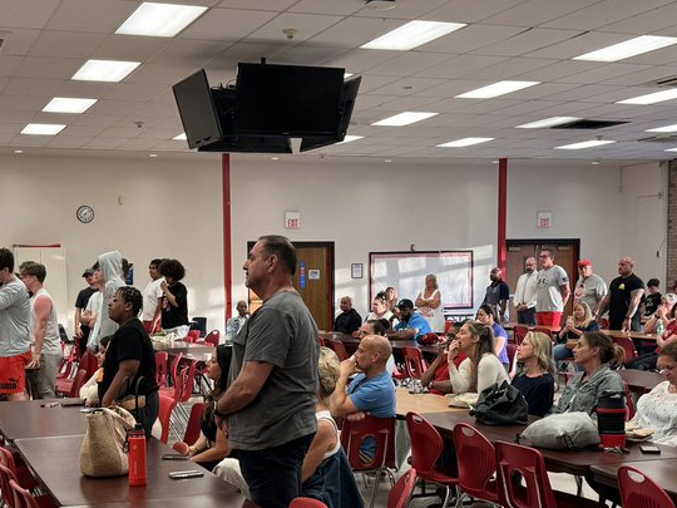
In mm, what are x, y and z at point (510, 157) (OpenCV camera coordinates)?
(2879, -1590, 17181)

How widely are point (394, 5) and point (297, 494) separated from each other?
398 centimetres

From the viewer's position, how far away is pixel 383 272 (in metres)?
17.3

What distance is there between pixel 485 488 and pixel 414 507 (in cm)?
159

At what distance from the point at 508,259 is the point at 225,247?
559 cm

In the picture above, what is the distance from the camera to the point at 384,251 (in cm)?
1729

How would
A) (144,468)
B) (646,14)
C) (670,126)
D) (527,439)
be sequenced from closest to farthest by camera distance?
1. (144,468)
2. (527,439)
3. (646,14)
4. (670,126)

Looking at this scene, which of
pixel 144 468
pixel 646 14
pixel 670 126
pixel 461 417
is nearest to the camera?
pixel 144 468

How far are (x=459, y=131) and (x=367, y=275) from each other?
176 inches

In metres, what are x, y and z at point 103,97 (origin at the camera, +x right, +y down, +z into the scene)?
(-2.37, -1.56, 9.84)

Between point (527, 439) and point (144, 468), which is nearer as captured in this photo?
point (144, 468)

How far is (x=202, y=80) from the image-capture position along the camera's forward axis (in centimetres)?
815

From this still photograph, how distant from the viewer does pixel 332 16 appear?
23.2 feet

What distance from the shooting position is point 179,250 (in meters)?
15.8

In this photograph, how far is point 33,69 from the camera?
8.46 metres

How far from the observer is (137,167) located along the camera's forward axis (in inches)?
609

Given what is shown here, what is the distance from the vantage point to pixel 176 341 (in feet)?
35.7

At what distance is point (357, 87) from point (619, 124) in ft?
18.8

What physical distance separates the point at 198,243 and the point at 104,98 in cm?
614

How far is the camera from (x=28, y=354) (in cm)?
813

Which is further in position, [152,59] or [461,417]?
[152,59]

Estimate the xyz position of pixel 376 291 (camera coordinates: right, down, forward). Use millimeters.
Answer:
(643, 676, 17140)

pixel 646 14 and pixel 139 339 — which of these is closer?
pixel 139 339
